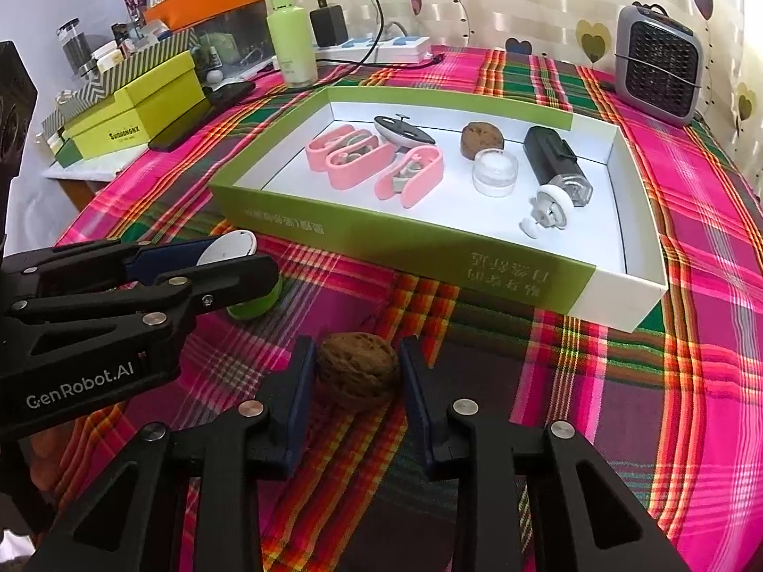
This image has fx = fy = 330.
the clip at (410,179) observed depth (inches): 7.0
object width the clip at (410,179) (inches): 1.0
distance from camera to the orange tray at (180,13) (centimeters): 41.7
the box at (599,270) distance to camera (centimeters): 9.5
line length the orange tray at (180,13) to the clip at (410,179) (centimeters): 60.8
